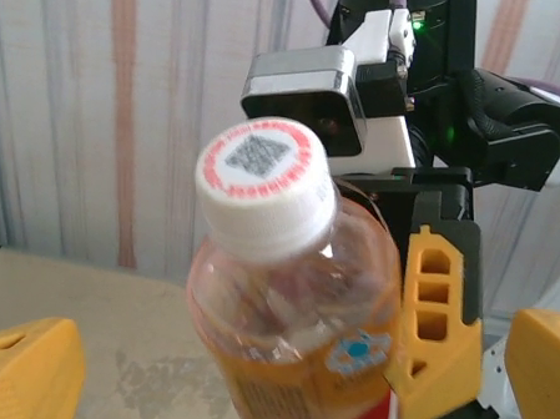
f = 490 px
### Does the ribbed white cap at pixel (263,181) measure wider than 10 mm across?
yes

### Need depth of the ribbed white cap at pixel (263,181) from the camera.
10.2 cm

